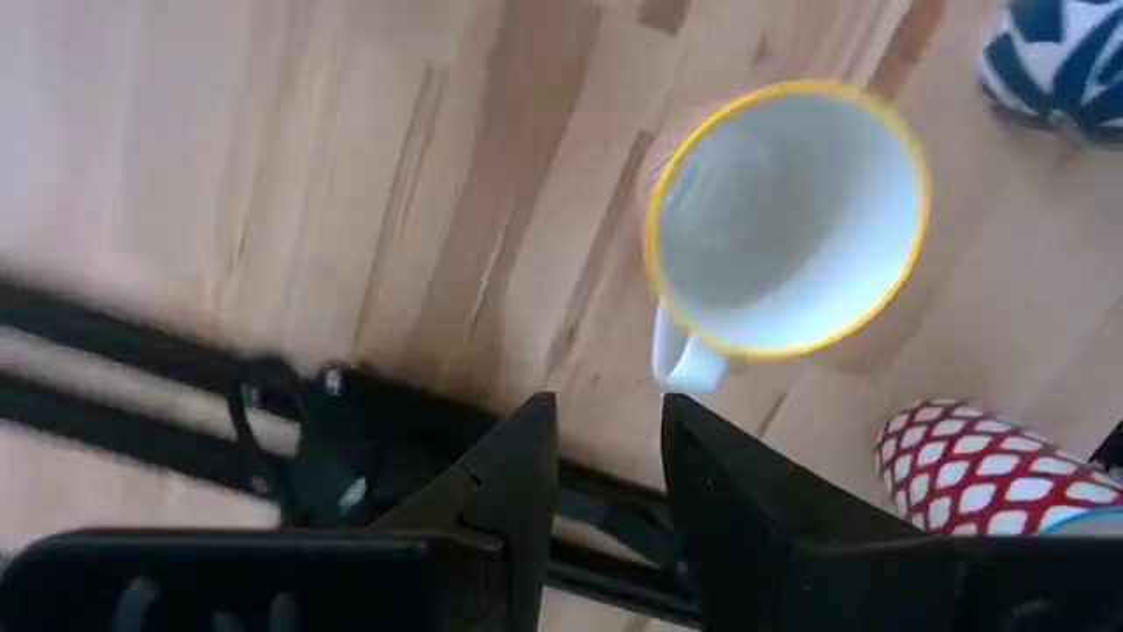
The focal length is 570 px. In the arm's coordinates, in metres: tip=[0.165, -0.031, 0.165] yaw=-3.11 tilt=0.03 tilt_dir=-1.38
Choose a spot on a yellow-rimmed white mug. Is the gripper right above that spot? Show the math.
Yellow-rimmed white mug: at (785, 195)
Going straight down, the gripper lands at: (589, 246)
Offset right in the picture ~ 0.094 m
Offset up in the picture ~ 0.024 m
Picture right, in the arm's axes = (cos(yaw), sin(yaw)) = (cos(-3.11), sin(-3.11)) = (-1.000, -0.032)
Picture up, in the arm's axes = (-sin(yaw), cos(yaw)) = (0.032, -1.000)
Move = offset right * picture right + offset up * picture up = 0.094 * (-1.000, -0.032) + 0.024 * (0.032, -1.000) = (-0.093, -0.027) m
Goal = tip + move = (0.165, -0.031) + (-0.093, -0.027) = (0.072, -0.058) m
Distance to move = sqrt((-0.093)**2 + (-0.027)**2) = 0.097 m
Lined up (within 0.02 m)? 0.097 >= 0.02, so no
